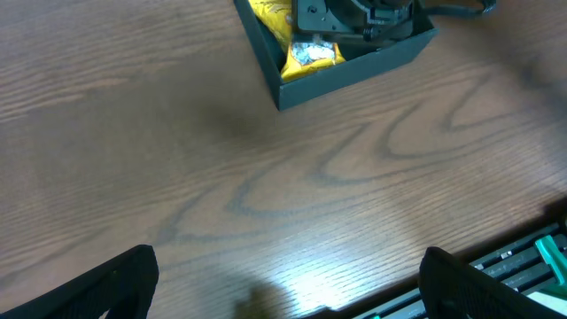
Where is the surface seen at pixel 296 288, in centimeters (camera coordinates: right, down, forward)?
(1.3, 15.5, 34.7)

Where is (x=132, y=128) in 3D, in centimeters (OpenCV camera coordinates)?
(-20.4, -4.3, 38.0)

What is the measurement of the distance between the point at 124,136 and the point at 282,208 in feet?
0.748

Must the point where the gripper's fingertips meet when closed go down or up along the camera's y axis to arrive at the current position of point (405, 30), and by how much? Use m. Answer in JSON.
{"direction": "up", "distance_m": 0.160}

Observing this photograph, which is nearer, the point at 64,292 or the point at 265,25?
the point at 64,292

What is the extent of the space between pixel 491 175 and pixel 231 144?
1.138 ft

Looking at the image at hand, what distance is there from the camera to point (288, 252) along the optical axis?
355 mm

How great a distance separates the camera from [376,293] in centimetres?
34.8

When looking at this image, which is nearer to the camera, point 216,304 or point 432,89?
point 216,304

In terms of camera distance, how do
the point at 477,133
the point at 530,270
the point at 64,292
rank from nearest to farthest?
the point at 64,292
the point at 530,270
the point at 477,133

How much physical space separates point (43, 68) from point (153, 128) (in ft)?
0.589

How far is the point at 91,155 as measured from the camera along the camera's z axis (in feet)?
1.219

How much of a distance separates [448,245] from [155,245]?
36.7 centimetres

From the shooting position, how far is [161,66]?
15.63 inches

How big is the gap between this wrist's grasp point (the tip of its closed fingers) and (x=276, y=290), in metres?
0.280

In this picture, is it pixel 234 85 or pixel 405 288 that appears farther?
pixel 234 85

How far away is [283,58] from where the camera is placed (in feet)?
1.318

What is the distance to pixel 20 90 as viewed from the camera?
38.6 centimetres

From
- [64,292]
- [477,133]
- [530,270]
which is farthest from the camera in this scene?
[477,133]

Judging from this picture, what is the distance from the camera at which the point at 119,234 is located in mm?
354

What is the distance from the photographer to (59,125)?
0.378 metres

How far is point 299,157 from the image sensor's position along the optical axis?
0.378 m

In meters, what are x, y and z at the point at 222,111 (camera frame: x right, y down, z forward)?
(-0.085, -0.066, 0.387)

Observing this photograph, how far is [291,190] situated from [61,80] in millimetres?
349

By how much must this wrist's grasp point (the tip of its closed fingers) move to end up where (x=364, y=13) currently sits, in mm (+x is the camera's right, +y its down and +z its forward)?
(63, -150, 131)

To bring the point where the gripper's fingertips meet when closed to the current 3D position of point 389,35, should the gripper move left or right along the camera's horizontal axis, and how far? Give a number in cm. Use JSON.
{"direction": "right", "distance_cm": 10.0}

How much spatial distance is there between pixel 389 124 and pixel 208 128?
24.3cm
